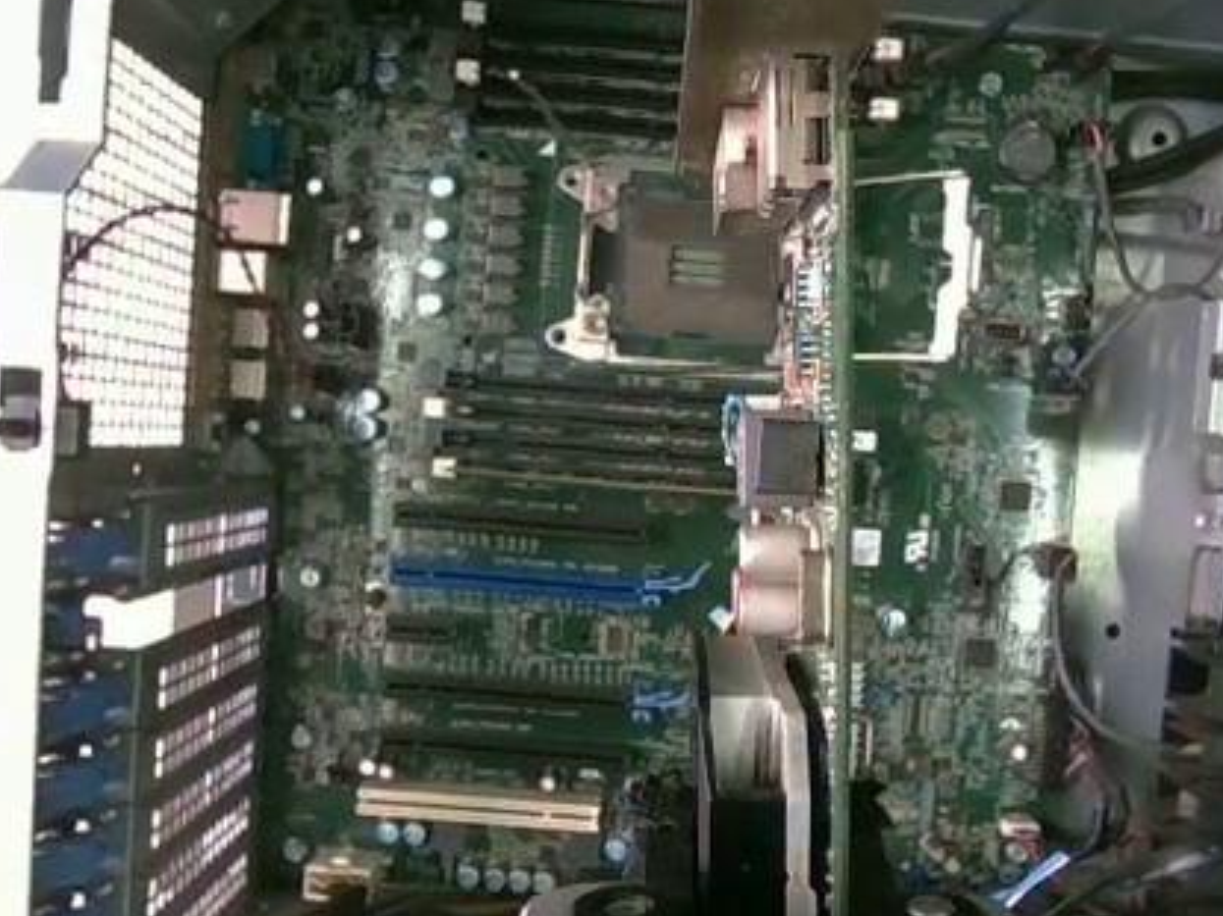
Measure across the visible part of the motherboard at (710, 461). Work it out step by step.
Physical span ≈ 30.1 cm
Edge pixels: (227, 436), (1072, 480)
Span in the image = √((1072 - 227)² + (480 - 436)²) = 846 px
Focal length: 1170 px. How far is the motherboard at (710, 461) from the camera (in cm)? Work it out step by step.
Depth = focal length × physical span / span in the image = 1170 × 30.1 / 846 = 41.6 cm
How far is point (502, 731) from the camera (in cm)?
41.9
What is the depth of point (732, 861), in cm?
11.7
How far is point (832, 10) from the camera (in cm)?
12.0
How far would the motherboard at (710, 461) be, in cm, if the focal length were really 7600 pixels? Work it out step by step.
Depth = focal length × physical span / span in the image = 7600 × 30.1 / 846 = 270.4 cm
